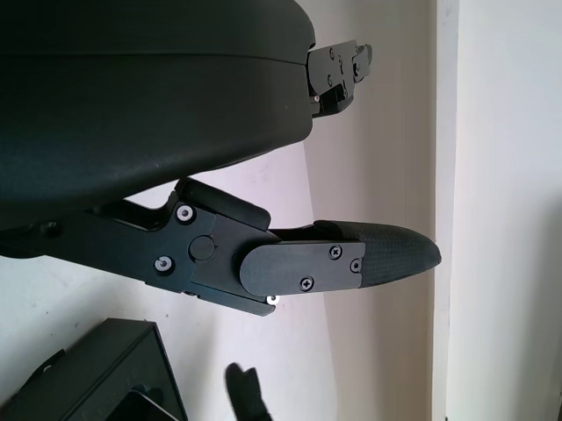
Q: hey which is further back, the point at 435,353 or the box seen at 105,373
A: The point at 435,353
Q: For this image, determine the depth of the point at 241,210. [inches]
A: 3.5 in
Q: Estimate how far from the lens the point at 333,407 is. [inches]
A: 24.5 in
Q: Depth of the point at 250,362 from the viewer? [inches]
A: 13.1 in
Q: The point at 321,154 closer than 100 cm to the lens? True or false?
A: True
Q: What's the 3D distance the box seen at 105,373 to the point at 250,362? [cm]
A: 21.1 cm
